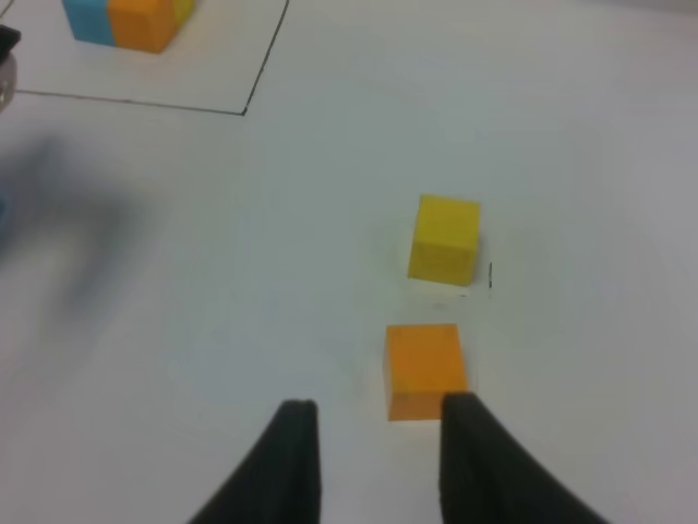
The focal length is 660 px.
> Planning a pinch grasp on the yellow cube seen at (445, 238): how wide is it? Tell me briefly.
41 millimeters wide.
> Measure the width of the orange cube seen at (425, 369) from the image. Tell me briefly.
42 millimeters wide.
> distance the yellow cube seen at (445, 238) and the orange cube seen at (425, 369)
Tell me briefly.
Close to 94 millimeters.
> Let me know the depth of the yellow cube seen at (445, 238). Tell me briefly.
Roughly 416 millimeters.
